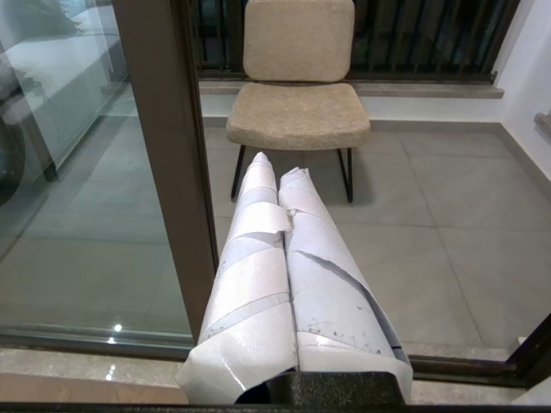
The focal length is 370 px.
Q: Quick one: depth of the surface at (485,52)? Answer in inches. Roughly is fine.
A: Approx. 89 inches
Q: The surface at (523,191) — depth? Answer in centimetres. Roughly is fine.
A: Approx. 202 centimetres
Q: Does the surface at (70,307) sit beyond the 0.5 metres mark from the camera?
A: Yes
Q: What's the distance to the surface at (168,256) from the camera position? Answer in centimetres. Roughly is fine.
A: Approx. 89 centimetres
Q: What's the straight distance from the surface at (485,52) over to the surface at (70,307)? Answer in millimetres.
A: Approx. 2479 millimetres
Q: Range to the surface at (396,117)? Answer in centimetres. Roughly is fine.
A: Approx. 244 centimetres
